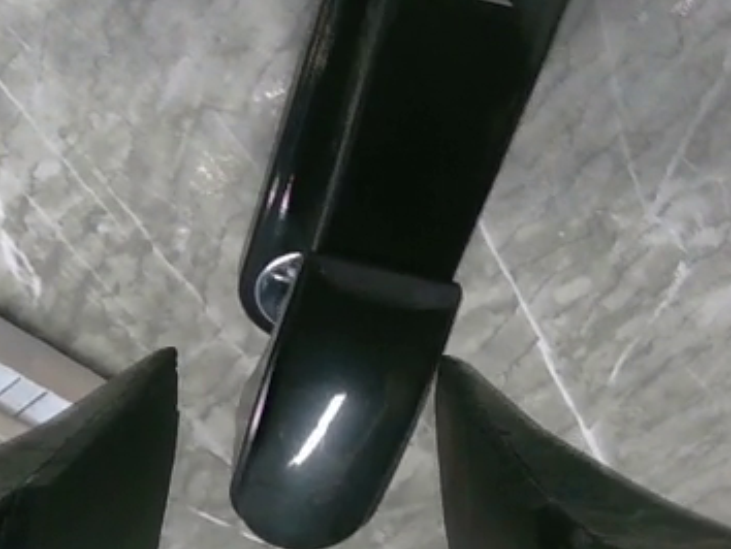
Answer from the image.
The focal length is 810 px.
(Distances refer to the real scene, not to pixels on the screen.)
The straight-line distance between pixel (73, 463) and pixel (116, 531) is 2.1 cm.
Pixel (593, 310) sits 20.7 cm from the camera.
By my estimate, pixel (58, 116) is 16.8 cm from the camera.
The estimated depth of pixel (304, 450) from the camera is 13.3 cm.
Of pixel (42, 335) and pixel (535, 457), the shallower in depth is pixel (535, 457).
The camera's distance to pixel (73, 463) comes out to 9.0 cm.
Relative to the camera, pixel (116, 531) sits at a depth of 10.7 cm.
